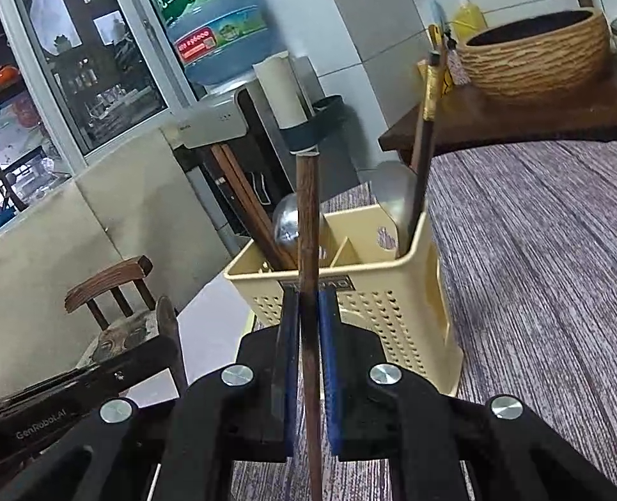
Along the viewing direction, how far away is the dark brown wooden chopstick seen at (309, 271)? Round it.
12 cm from the camera.
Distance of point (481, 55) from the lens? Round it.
68 cm or so.
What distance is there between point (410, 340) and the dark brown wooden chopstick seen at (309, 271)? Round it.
Straight line: 16 cm.
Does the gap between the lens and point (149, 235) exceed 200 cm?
No
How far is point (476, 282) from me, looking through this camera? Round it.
Maybe 39 cm.
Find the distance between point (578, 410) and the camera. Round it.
Roughly 22 cm from the viewpoint.
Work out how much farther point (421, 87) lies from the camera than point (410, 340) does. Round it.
Roughly 81 cm.
